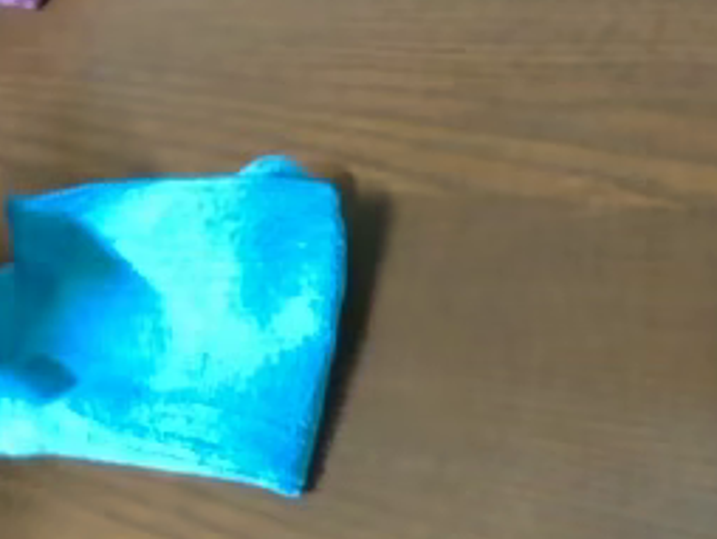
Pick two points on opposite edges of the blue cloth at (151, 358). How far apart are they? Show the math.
Actual span ≈ 12.1 cm
Edge pixels: (137, 464), (175, 178)
Span in the image = √((175 - 137)² + (464 - 178)²) = 289 px
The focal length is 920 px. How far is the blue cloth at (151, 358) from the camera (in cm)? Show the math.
Distance from the camera = focal length × actual span / span in the image = 920 × 12.1 / 289 = 38.5 cm
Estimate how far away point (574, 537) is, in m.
0.334
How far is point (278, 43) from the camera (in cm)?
48.6
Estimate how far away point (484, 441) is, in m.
0.359
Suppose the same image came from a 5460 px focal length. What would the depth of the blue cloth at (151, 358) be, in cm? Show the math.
Distance from the camera = focal length × actual span / span in the image = 5460 × 12.1 / 289 = 228.6 cm
